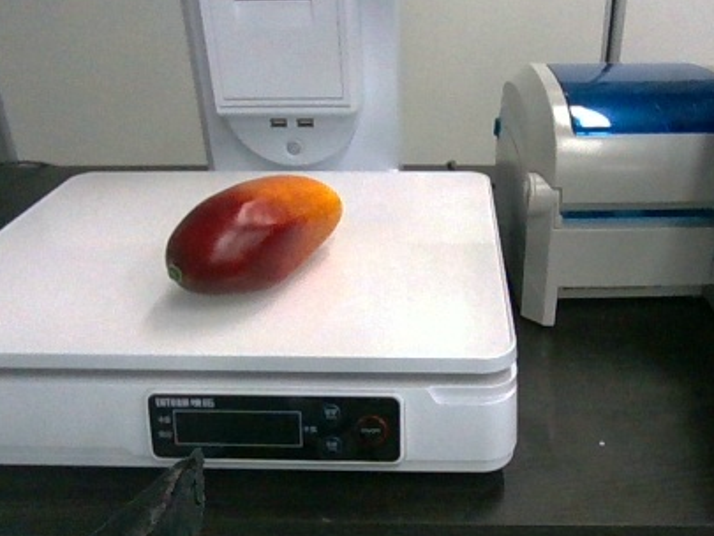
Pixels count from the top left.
estimated depth of the point at (674,528) ... 36.0 centimeters
the point at (164,413) depth ... 37.7 centimeters
lens-to-point at (307,416) distance ... 36.9 centimeters
